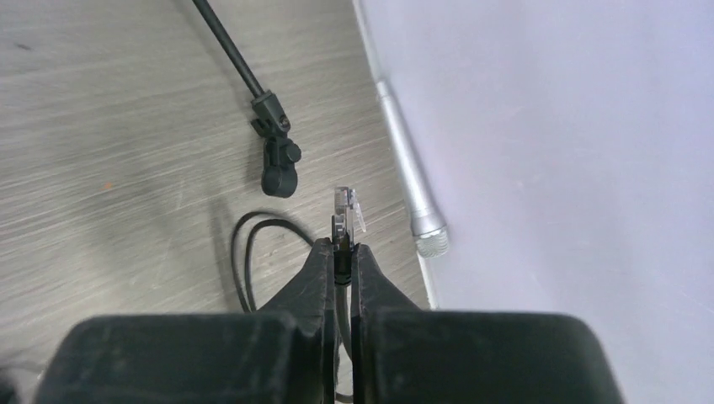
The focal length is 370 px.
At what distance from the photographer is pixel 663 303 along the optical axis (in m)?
0.289

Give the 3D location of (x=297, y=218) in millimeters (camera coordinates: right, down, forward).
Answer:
(-57, 12, 376)

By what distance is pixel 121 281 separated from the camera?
296 mm

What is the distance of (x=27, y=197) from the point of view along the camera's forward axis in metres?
0.262

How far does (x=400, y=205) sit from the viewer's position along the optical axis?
44.8 centimetres

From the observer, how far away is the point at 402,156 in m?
0.451

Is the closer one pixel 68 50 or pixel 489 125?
pixel 68 50

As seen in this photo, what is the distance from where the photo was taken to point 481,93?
35.3cm

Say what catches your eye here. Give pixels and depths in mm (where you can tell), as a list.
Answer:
- clear connector (347, 206)
- wall (548, 126): 313 mm
- black cable (339, 235)

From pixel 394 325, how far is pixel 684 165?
0.311 meters

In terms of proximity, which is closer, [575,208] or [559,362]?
[559,362]

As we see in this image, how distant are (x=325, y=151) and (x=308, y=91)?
0.065 meters

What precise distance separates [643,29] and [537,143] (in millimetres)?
110

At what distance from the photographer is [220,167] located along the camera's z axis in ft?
1.093

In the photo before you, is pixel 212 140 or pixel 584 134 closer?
pixel 584 134

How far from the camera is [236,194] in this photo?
34.2 centimetres

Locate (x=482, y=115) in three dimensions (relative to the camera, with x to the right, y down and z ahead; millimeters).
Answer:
(130, -90, 361)

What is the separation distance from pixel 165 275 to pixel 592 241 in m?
0.374
